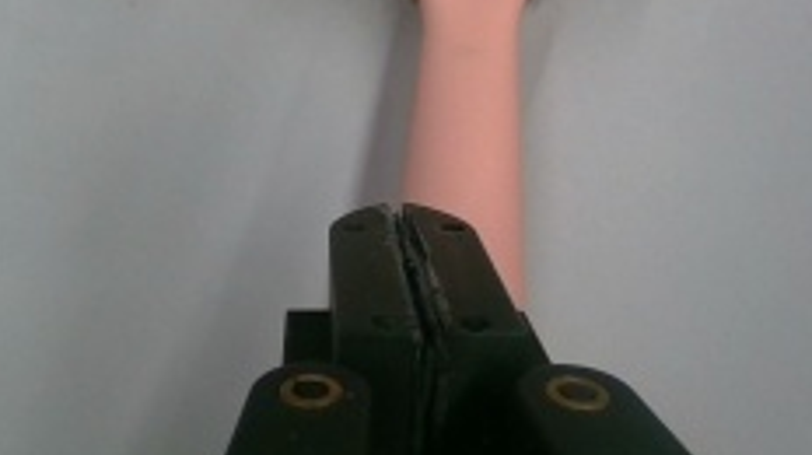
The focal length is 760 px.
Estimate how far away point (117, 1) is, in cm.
19.2
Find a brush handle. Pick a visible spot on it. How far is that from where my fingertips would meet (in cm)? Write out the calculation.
Where the fingertips would meet: pixel (393, 270), depth: about 11.4 cm
Brush handle: pixel (467, 152), depth: about 15.0 cm
Ahead = object depth - fingertip depth = 15.0 - 11.4 = 3.6 cm
Right of the fingertips: about 1.8 cm
Down from the fingertips: about -2.1 cm
Straight-line distance = sqrt(ahead^2 + right^2 + down^2) = sqrt(3.6^2 + 1.8^2 + (-2.1)^2) = 4.5 cm
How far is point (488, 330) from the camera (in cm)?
7.8
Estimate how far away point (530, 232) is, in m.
0.172
